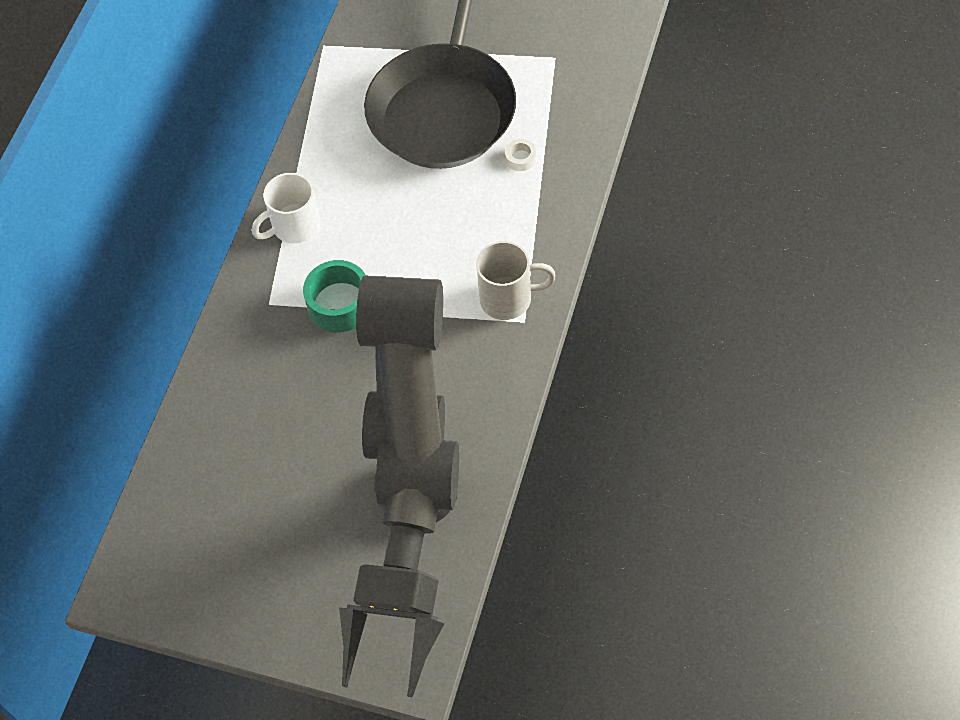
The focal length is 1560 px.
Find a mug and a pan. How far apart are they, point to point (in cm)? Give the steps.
Mug: pixel (289, 209), depth ≈ 240.6 cm
Pan: pixel (441, 101), depth ≈ 249.6 cm
Offset in the image plane ≈ 29.5 cm
Depth offset = 249.6 - 240.6 = 9.0 cm
Straight-line distance = √(offset in the image plane² + depth offset²) = √(29.5² + 9.0²) = 30.8 cm
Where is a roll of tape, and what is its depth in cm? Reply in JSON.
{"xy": [324, 280], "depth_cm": 232.0}
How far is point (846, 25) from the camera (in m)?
3.65
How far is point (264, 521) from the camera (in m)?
2.15
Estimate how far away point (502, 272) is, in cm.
231.4
